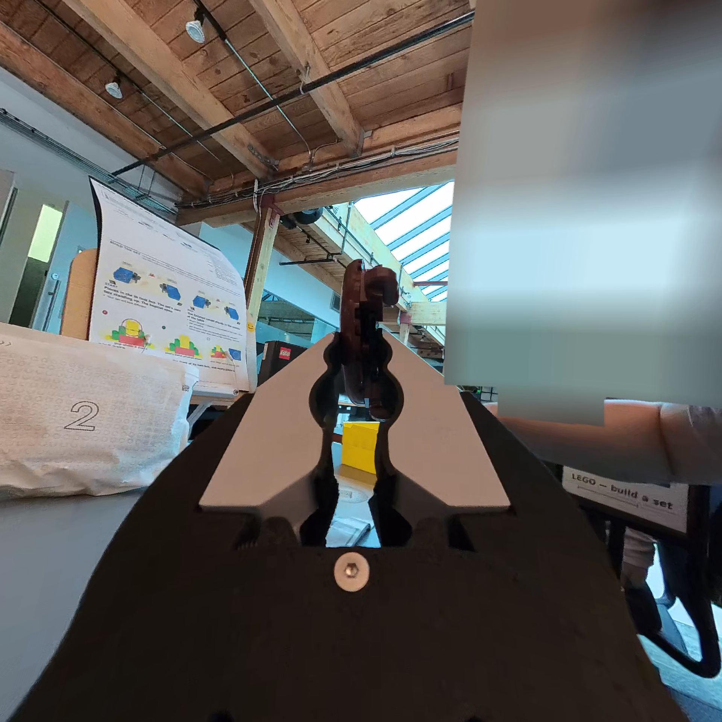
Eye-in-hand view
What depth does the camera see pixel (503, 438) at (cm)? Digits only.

7.9

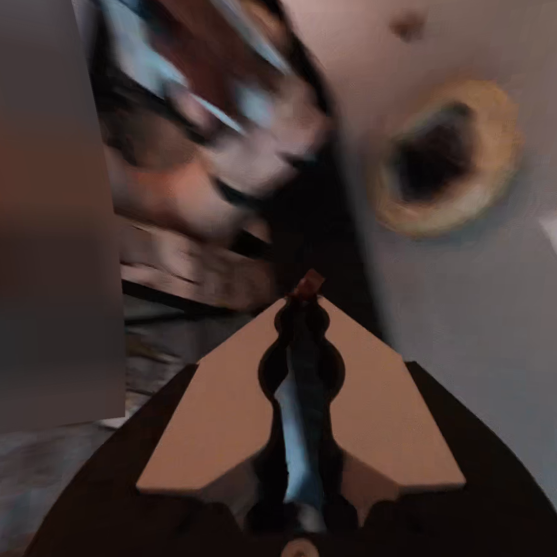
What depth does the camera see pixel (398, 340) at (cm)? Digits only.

25.1

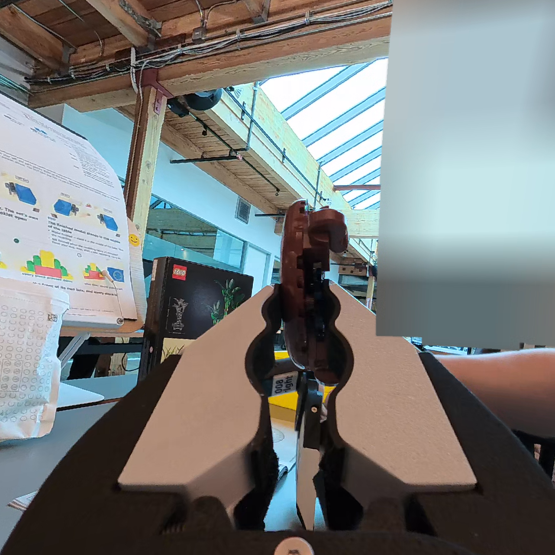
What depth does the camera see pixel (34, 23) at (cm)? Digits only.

398.2

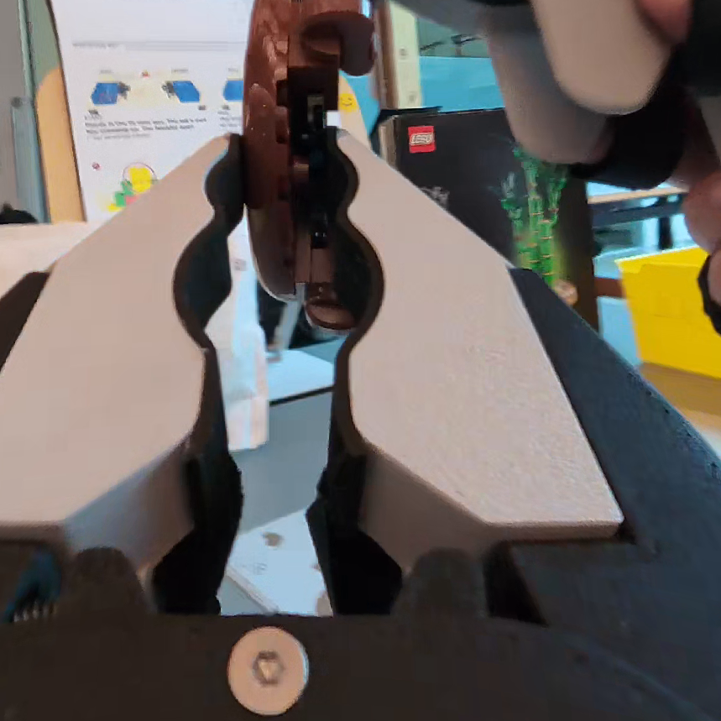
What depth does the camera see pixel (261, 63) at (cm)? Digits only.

12.0

